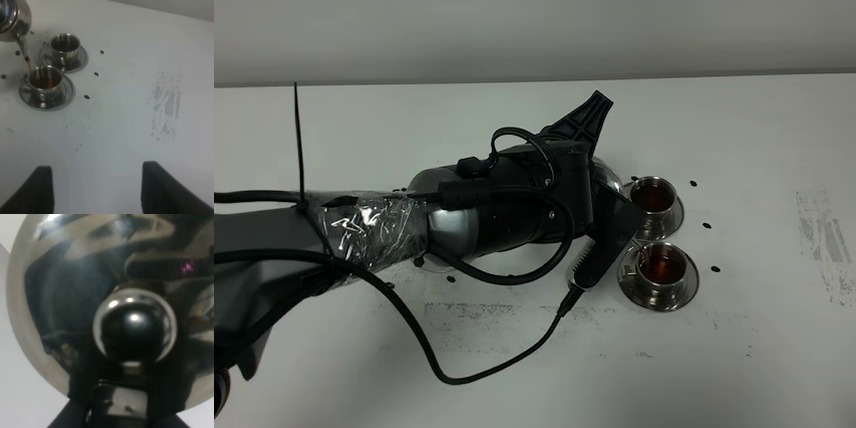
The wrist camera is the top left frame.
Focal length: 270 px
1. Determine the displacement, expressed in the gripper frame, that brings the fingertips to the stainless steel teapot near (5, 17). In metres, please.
0.107 meters left, 0.048 meters up, 0.275 meters forward
